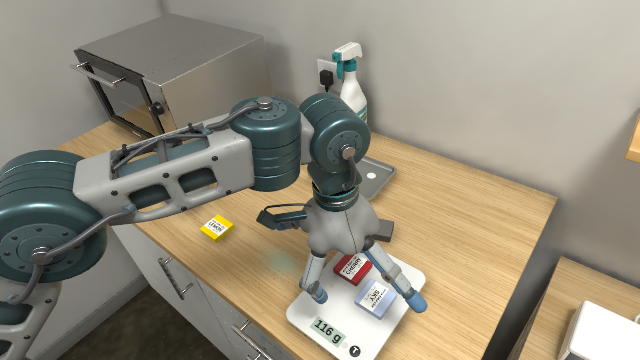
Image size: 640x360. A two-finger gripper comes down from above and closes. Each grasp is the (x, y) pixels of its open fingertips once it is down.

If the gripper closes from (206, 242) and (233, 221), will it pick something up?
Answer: Yes

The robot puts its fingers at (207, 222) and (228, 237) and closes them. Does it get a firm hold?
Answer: Yes

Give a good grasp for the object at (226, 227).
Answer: [[203, 240], [233, 221]]

